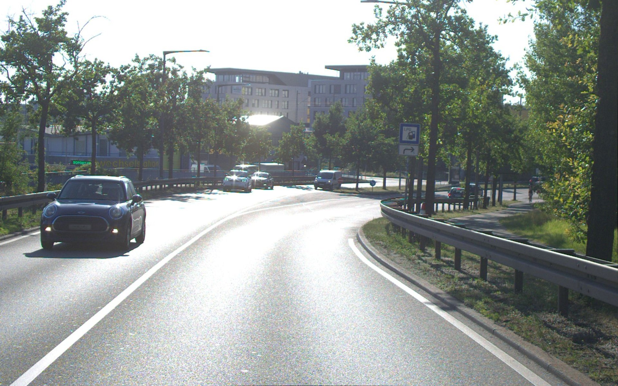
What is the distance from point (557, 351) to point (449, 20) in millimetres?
15533

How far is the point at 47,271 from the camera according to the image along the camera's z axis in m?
16.6

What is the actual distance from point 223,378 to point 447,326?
3614 millimetres

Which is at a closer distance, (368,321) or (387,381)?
(387,381)

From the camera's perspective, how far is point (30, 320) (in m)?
11.4

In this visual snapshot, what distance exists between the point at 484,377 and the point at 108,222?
46.5 ft

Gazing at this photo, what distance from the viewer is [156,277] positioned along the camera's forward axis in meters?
16.0

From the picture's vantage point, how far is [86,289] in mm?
14390

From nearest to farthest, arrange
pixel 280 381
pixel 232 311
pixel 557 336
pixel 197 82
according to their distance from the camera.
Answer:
pixel 280 381 → pixel 557 336 → pixel 232 311 → pixel 197 82

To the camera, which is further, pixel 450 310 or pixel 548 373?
pixel 450 310

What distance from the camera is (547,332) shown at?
1007 cm

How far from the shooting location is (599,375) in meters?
8.24

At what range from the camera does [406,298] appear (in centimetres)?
1367

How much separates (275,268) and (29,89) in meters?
19.7

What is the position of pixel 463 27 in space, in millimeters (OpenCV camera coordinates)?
(3259, -3355, 23006)

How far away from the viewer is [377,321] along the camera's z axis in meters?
11.7

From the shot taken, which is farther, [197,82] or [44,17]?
[197,82]

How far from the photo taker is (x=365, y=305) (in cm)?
1320

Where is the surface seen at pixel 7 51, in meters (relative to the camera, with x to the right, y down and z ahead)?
(-9.57, -4.36, 35.24)

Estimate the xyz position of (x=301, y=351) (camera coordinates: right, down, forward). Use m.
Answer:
(-0.04, 1.40, 9.59)

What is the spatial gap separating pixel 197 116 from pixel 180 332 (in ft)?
203

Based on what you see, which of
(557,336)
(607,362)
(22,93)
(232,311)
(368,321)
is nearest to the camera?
(607,362)

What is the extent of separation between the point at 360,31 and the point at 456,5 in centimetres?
239
